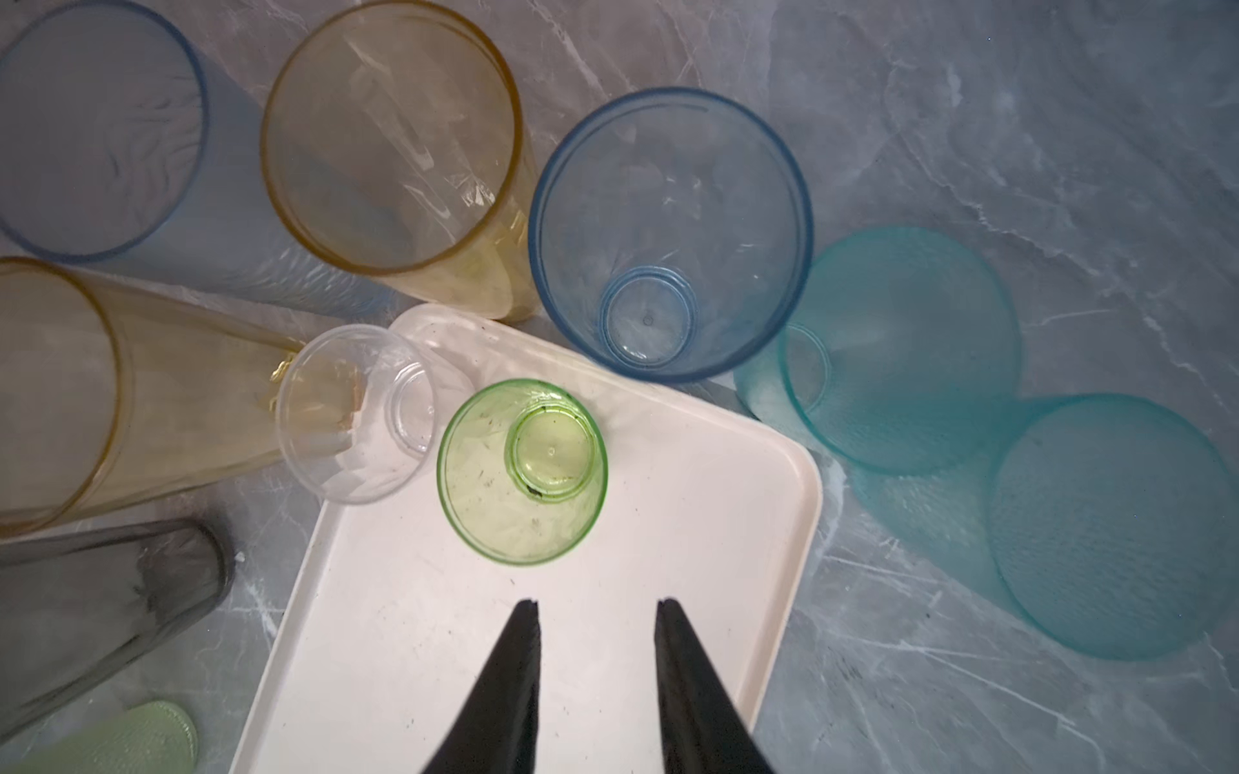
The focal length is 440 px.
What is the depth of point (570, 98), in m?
0.277
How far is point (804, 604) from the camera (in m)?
0.251
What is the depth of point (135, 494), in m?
0.152
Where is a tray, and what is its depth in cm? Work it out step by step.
Location: (703, 530)
Edge pixels: (315, 530), (764, 688)
Apparent size = √((764 − 315)² + (688 − 530)²) = 476 px
Physical size ≈ 27.3 cm
Depth = focal length × physical size / apparent size = 440 × 27.3 / 476 = 25.2 cm
